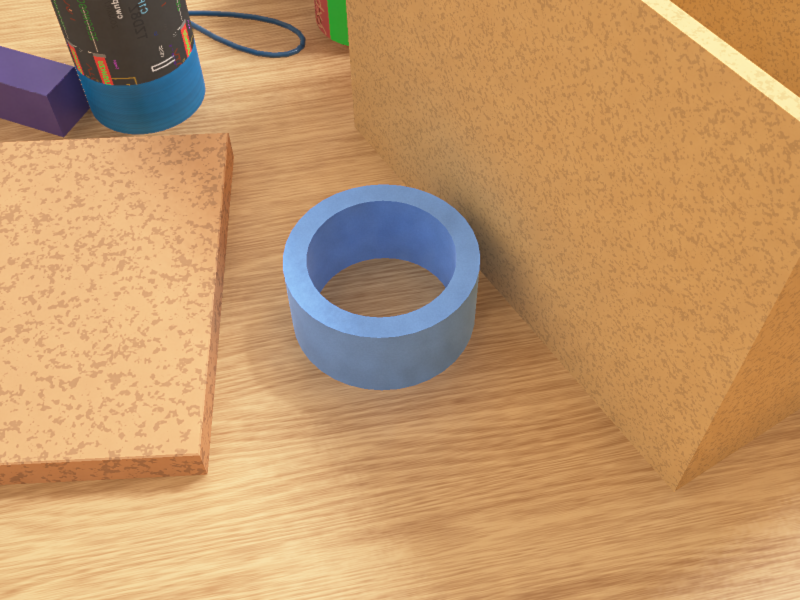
From the viewpoint of this photo, pixel (47, 122) is 58.0 centimetres away.
The depth of pixel (596, 281) is 41.2 centimetres.
In this photo, of pixel (213, 33) and pixel (417, 290), the more distant one is pixel (213, 33).
Seen from the camera, pixel (544, 319) lies at a depth of 47.5 centimetres.
Measured point to point, pixel (213, 33) and pixel (447, 178) are 24.3 centimetres apart.
